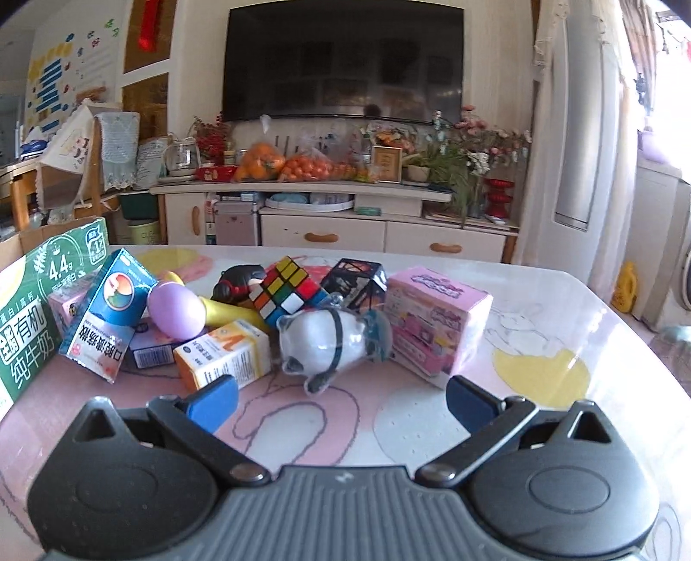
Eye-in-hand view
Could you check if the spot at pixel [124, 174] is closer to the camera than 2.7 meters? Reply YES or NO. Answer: YES
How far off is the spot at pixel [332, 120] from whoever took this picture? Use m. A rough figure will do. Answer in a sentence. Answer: Relative to the camera, the spot at pixel [332, 120] sits at a depth of 1.26 meters.
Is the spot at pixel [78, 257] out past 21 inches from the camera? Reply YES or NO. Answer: NO
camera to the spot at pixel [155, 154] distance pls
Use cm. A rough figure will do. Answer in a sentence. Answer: In this image, the depth of the spot at pixel [155, 154] is roughly 131 centimeters.
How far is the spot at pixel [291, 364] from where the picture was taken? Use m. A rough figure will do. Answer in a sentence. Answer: The z-distance from the camera to the spot at pixel [291, 364] is 0.20 meters.
